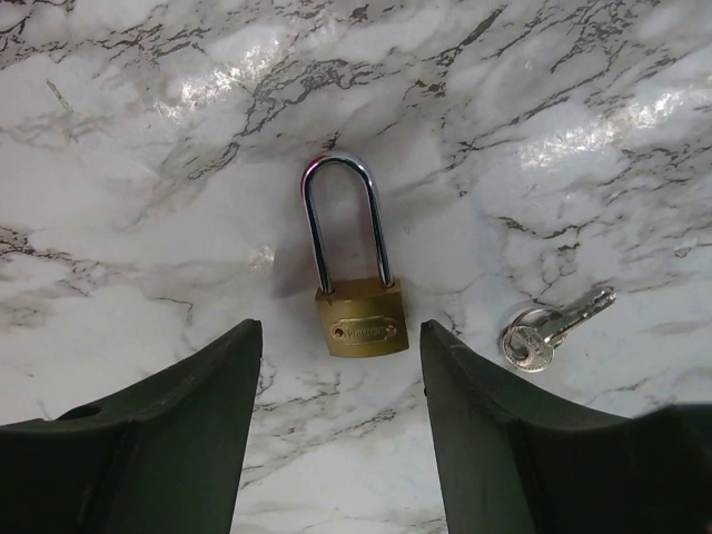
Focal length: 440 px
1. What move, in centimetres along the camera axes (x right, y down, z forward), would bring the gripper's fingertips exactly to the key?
(7.0, 0.6, 1.1)
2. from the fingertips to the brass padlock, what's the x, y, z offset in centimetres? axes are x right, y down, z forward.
(0.7, -0.5, 0.1)
